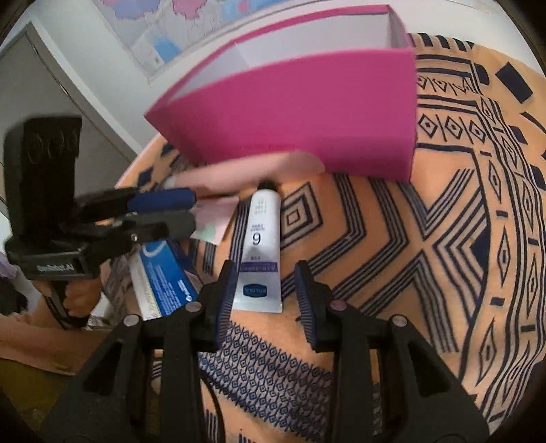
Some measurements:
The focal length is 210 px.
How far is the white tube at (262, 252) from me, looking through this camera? About 151mm.
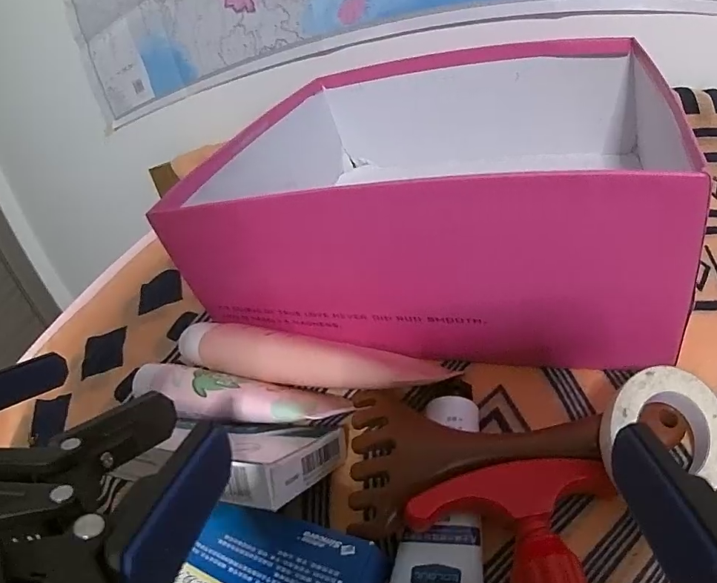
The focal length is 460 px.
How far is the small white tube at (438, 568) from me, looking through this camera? About 144mm.
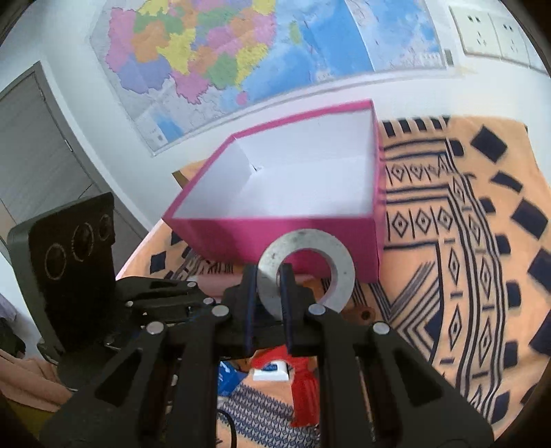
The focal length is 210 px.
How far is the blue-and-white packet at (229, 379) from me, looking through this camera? About 173mm.
